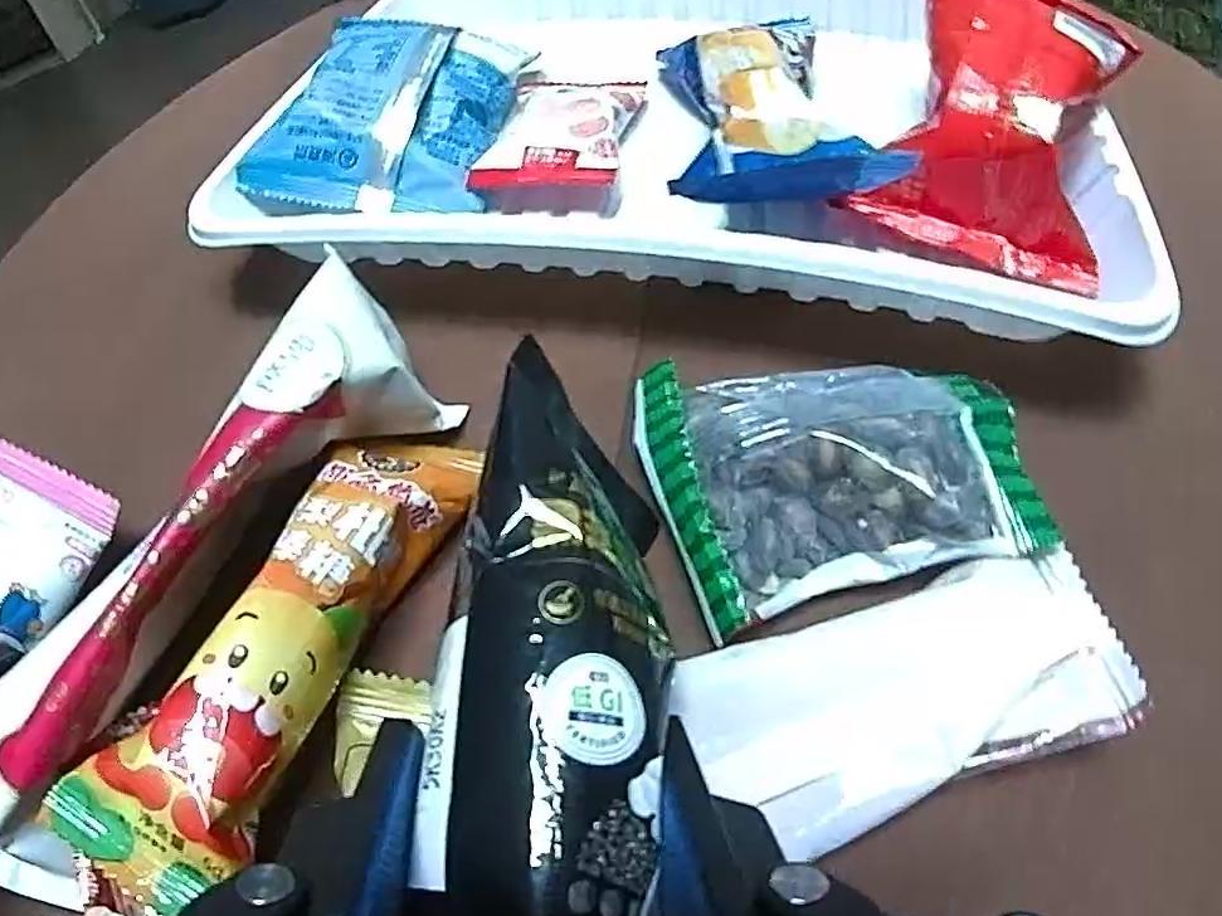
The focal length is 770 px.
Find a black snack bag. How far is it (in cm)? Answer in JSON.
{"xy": [535, 856], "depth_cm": 8.9}
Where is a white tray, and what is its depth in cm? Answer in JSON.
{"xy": [598, 15], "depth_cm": 28.2}
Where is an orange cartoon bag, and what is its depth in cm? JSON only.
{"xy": [157, 815], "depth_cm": 11.5}
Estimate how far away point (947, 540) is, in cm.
13.6
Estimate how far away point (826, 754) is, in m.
0.124
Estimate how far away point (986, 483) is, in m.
0.136
